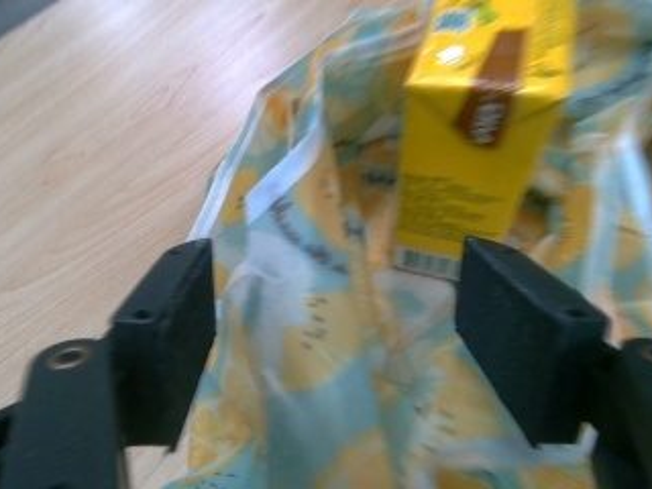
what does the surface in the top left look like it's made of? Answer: It looks like light wood or a wood-effect laminate.
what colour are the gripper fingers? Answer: The gripper fingers are black.
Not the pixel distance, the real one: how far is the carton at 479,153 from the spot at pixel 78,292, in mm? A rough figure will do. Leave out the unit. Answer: 202
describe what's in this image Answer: A black two-fingered gripper is over an open fruit-patterned bag with a yellow and brown carton standing in it, on a light wood-look surface.
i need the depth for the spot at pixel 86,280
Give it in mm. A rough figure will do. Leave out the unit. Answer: 225
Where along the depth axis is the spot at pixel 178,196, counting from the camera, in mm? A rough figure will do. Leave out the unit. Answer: 249
